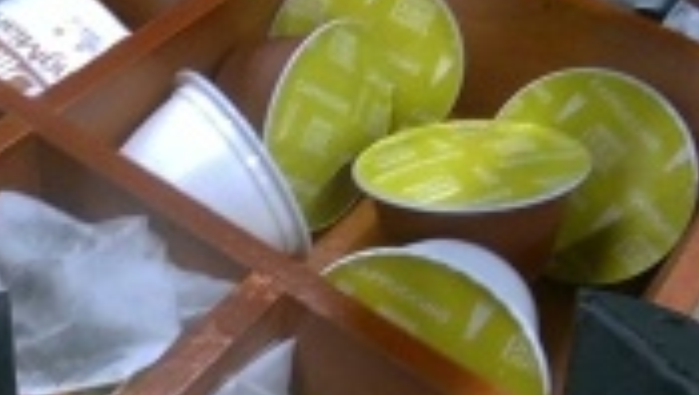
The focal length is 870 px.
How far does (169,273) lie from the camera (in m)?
0.154

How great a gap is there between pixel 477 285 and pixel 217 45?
3.87 inches

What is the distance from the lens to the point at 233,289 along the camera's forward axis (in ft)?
0.512

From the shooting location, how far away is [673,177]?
0.216 metres

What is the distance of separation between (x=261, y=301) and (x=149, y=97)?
0.071 meters

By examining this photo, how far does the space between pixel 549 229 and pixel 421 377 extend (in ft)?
0.213

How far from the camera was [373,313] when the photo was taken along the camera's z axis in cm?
15.7

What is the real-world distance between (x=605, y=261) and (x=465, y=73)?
2.87 inches

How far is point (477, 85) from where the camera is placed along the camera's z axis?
268mm

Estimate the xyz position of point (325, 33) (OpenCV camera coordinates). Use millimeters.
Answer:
(-7, -38, 211)

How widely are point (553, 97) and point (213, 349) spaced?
12.0cm

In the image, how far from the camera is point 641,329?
8.5 cm

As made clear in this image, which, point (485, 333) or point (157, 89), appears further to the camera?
point (157, 89)

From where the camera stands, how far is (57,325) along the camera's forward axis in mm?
145

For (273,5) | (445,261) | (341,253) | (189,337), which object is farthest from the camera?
(273,5)

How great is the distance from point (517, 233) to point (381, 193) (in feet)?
0.100

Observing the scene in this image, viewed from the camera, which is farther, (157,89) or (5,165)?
(157,89)

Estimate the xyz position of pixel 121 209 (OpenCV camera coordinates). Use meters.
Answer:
(-0.046, 0.002, 0.171)

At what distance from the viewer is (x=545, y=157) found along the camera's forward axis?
0.209 metres

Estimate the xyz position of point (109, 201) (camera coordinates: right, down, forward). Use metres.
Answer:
(-0.048, 0.001, 0.171)

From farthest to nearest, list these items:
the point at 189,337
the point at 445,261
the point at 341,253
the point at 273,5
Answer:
the point at 273,5, the point at 341,253, the point at 445,261, the point at 189,337

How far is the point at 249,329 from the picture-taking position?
151mm

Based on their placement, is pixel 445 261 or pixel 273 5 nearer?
pixel 445 261
